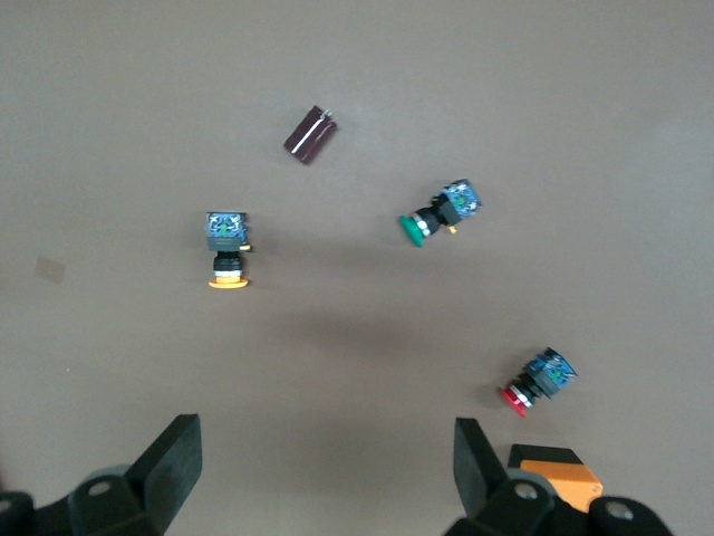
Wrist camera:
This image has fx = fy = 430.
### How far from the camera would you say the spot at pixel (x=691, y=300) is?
48.3 cm, roughly.

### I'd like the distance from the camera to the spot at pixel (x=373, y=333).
I'd say 48.4 cm.

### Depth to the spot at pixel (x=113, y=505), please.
About 10.0 cm.

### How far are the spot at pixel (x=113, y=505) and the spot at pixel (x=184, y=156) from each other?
Close to 40.4 cm.

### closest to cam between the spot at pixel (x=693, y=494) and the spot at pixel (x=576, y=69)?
The spot at pixel (x=576, y=69), it seems.

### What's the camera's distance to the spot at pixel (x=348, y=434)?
Maybe 50.8 cm.

